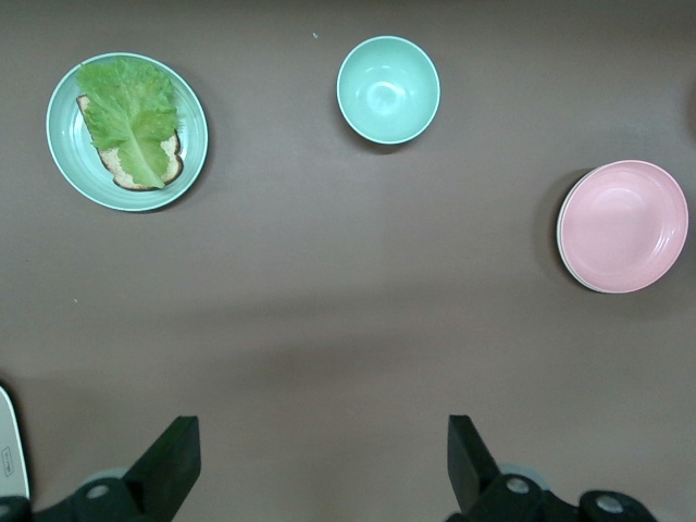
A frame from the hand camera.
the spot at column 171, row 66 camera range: 22.1 inches
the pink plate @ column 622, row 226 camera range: 25.0 inches
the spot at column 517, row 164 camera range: 24.4 inches
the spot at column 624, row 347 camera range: 26.5 inches
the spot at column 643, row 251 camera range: 25.3 inches
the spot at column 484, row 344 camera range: 25.6 inches
